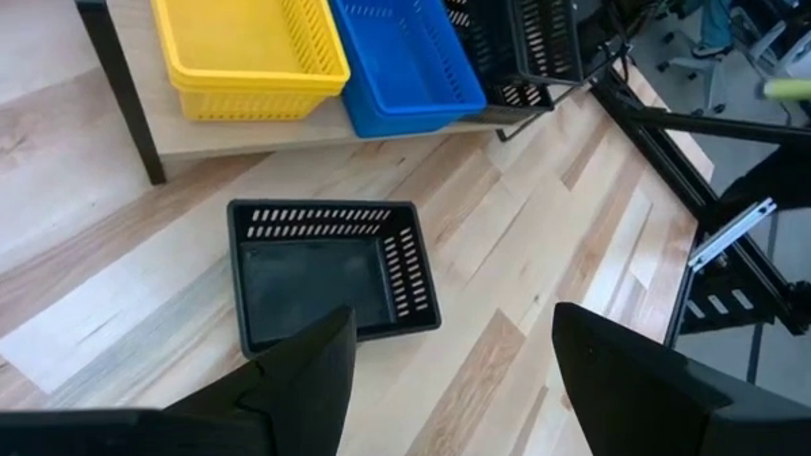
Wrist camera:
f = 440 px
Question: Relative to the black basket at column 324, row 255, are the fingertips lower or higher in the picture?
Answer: lower

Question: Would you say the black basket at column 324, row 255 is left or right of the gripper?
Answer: left

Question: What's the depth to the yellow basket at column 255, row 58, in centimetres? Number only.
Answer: 33.6

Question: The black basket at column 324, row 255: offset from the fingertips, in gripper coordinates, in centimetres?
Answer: left: 9.1 / down: 8.3 / forward: 26.7

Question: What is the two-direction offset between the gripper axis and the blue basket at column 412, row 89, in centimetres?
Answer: left: 1.4 / up: 5.4

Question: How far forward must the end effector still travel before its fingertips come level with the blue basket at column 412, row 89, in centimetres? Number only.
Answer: 36.3

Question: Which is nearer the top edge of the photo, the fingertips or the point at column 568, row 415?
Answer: the fingertips

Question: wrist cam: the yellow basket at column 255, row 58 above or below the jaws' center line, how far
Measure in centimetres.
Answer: up: 7.8

